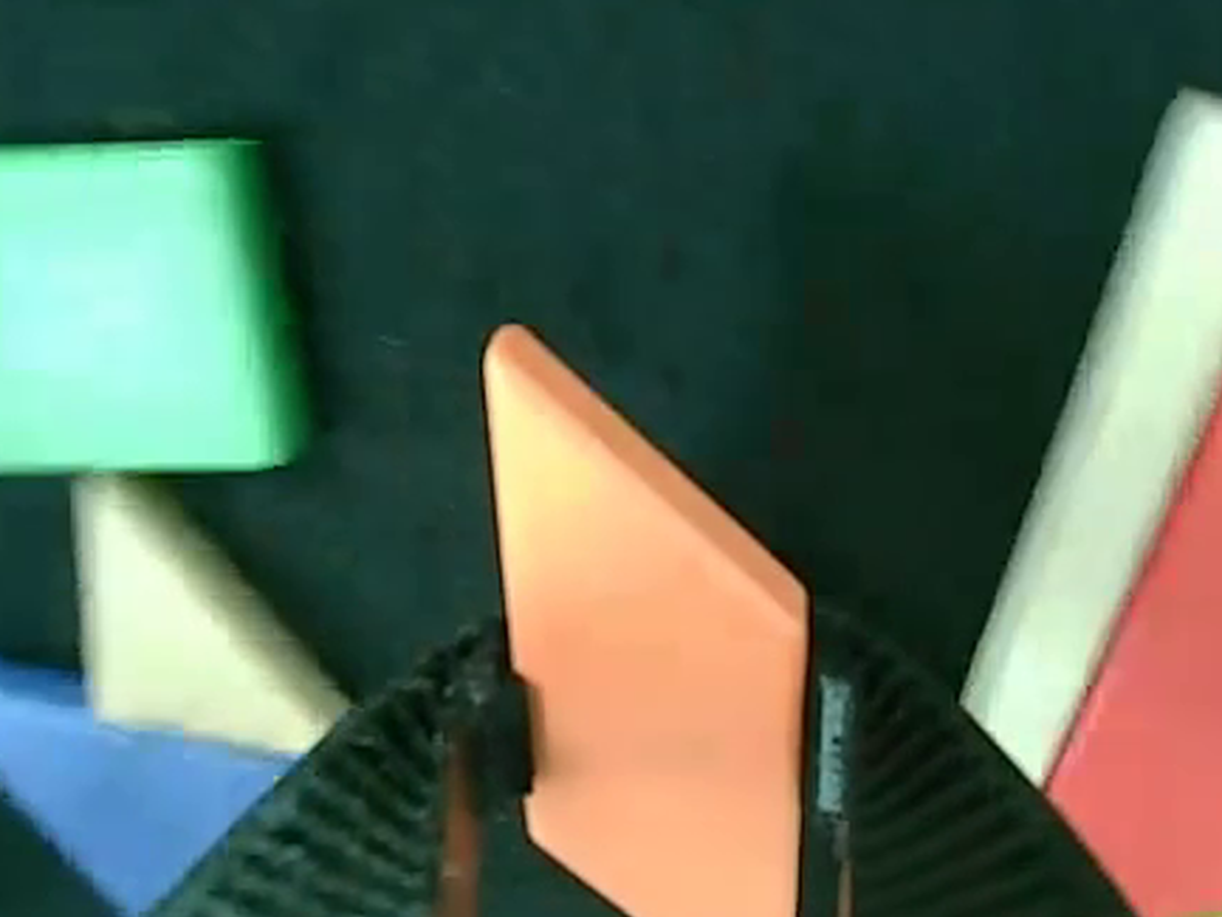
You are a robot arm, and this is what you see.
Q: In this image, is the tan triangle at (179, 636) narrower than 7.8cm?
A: yes
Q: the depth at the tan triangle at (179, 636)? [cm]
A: Close to 16.6cm.
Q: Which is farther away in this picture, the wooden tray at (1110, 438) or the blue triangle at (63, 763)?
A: The blue triangle is farther.
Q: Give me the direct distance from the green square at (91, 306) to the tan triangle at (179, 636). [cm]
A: Somewhere around 4.4cm.
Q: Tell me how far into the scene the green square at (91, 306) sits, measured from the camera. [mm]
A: Around 147mm.
